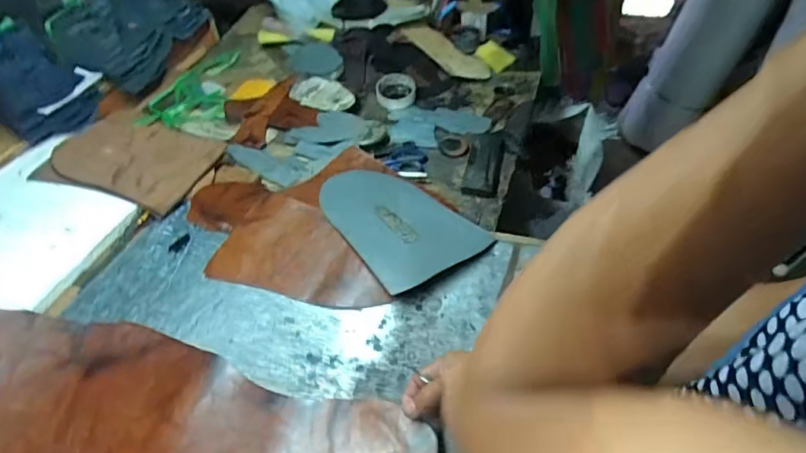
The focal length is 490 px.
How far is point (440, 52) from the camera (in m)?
1.118
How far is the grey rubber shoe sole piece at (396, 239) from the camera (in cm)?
74.1
